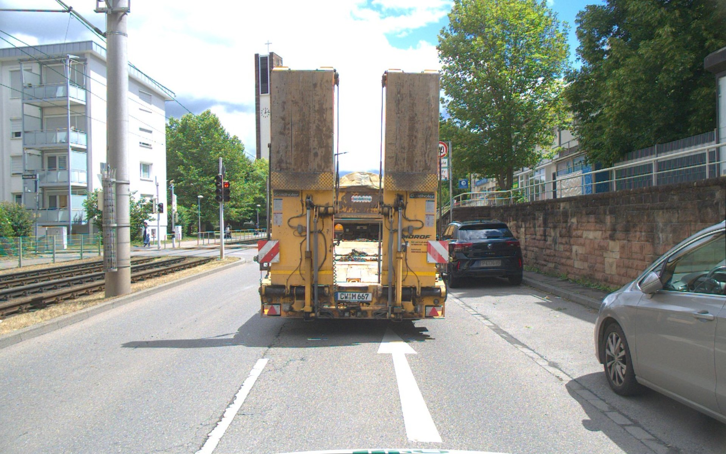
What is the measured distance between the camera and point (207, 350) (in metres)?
7.45

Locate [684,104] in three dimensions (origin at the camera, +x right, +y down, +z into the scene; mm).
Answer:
(8304, -2979, 16080)

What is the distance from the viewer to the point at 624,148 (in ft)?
57.2

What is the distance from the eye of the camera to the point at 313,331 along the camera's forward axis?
28.8ft

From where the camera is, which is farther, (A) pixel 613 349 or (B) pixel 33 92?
(B) pixel 33 92

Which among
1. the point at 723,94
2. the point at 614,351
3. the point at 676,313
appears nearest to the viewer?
the point at 676,313

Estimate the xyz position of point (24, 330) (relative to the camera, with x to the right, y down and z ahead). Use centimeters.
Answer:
(-493, 146, 875)

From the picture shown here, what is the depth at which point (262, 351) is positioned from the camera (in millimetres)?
7684

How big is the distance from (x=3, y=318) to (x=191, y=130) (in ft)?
183

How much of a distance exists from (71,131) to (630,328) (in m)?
44.5

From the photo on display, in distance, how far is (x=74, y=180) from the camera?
42.8 metres

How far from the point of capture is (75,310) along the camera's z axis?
36.9 feet

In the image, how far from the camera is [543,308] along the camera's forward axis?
35.8 ft

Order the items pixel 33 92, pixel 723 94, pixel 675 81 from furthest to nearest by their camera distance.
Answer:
pixel 33 92, pixel 675 81, pixel 723 94

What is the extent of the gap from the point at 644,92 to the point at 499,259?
5.47m

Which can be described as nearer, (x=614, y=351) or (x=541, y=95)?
(x=614, y=351)

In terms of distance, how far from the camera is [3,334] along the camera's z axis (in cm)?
873

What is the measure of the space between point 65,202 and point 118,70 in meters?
36.8

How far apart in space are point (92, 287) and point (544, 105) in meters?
17.7

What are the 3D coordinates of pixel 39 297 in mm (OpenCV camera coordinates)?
(-7876, 1682, 14607)

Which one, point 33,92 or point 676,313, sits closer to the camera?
point 676,313

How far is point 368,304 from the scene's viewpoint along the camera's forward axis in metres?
8.76

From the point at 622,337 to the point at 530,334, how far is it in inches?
119
